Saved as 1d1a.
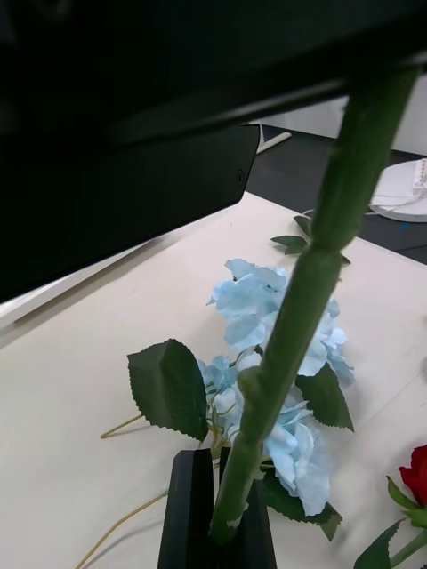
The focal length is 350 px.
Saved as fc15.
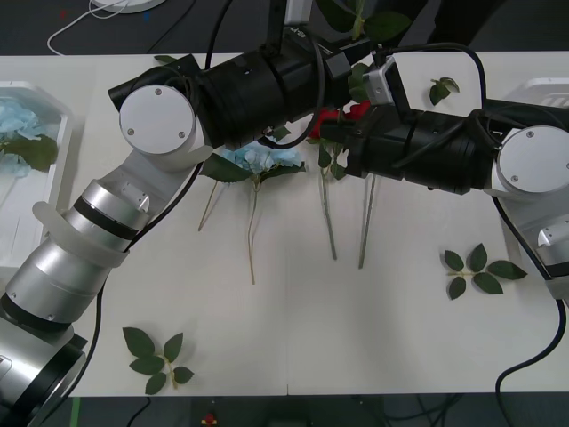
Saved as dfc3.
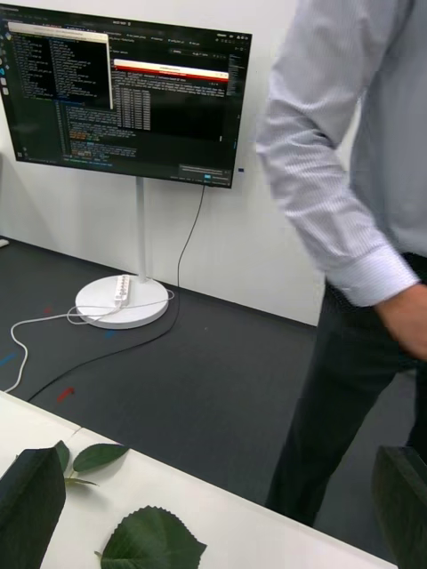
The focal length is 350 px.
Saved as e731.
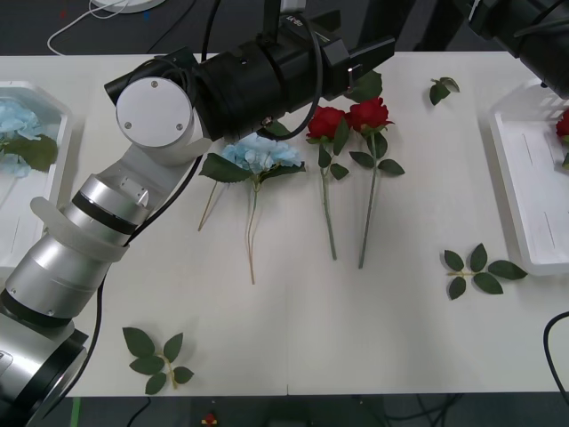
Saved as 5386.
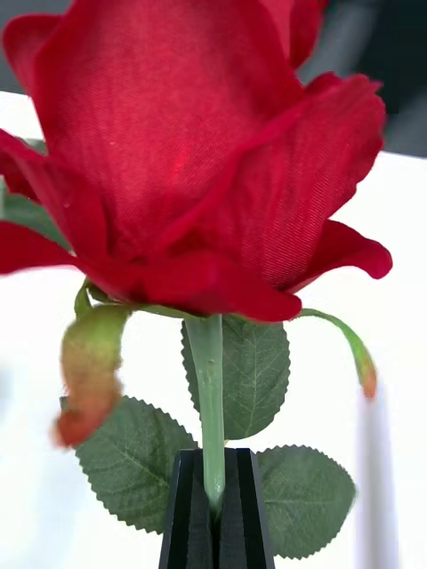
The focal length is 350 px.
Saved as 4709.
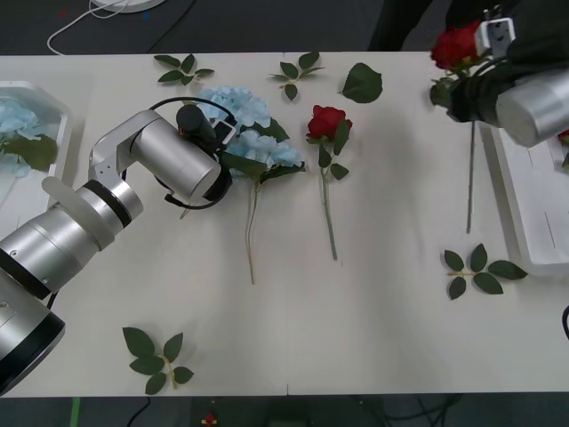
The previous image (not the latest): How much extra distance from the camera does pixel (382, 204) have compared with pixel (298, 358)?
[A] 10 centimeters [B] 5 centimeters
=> [B]
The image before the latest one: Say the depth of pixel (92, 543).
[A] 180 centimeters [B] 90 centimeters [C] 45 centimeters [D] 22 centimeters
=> [D]
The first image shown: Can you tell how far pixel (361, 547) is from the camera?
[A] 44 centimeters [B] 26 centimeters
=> [B]
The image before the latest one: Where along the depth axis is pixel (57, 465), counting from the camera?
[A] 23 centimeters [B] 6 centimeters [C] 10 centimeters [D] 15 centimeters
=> [A]
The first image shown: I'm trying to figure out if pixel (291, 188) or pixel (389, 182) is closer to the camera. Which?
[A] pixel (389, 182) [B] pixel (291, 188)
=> [A]
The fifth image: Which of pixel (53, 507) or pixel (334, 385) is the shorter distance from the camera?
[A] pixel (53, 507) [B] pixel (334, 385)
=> [A]
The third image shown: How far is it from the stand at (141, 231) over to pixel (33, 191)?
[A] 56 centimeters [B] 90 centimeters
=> [B]
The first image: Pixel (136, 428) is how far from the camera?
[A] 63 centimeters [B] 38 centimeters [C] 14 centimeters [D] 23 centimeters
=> [B]
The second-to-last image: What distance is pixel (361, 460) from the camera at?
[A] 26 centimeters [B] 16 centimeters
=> [A]
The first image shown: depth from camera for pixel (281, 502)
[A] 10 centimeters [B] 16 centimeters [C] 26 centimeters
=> [C]
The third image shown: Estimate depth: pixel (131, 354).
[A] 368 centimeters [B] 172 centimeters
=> [B]
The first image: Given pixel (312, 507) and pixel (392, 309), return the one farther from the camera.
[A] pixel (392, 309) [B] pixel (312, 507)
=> [A]
